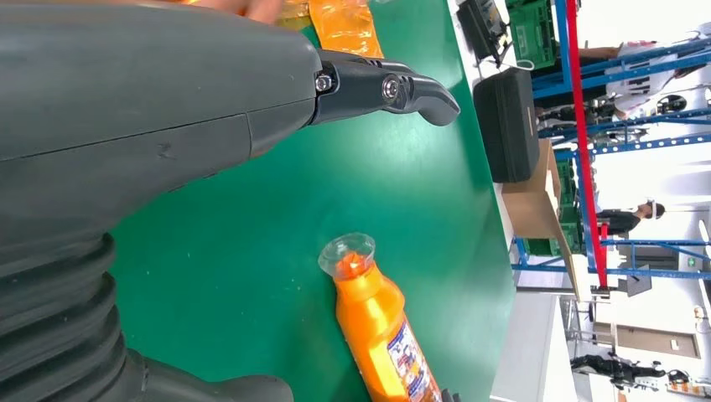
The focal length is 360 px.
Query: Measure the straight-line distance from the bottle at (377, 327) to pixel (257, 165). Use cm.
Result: Somewhere around 20.6cm.
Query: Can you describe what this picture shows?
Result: A dark gray robot arm or gripper is over a green table with an orange bottle on it, while shelves, boxes and people appear sideways in the background.
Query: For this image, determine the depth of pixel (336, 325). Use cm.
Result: Pixel (336, 325) sits about 40.6cm away.
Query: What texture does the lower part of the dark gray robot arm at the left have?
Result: It has a row of ridged, bellows-like folds.
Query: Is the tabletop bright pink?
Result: No, it's green.
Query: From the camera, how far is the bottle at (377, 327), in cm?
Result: Estimated at 38.0cm.
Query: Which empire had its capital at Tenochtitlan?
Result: The Aztec Empire had its capital at Tenochtitlan.
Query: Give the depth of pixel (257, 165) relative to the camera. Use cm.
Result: Its depth is about 34.1cm.
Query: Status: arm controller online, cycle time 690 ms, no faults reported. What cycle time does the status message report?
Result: 690 ms
